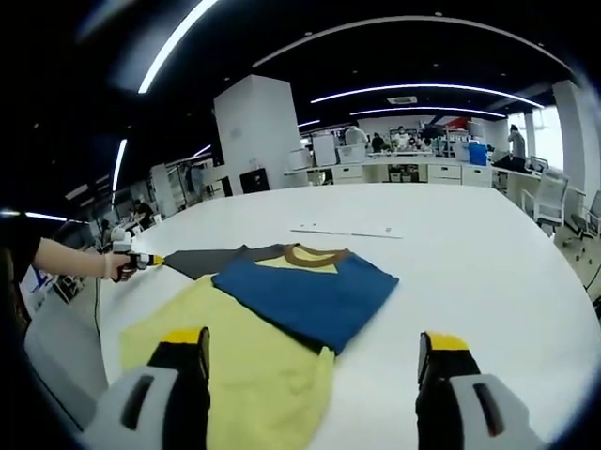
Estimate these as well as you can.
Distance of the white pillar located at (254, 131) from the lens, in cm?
Somewhere near 252.8 centimeters.
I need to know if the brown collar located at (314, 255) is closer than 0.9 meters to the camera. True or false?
true
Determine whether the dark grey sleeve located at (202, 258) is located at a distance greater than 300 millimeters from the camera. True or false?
true
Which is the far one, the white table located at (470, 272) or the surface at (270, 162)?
I think the surface at (270, 162).
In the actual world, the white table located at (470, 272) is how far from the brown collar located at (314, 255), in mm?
roughly 284 millimeters
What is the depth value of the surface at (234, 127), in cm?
266.8 centimeters, roughly.
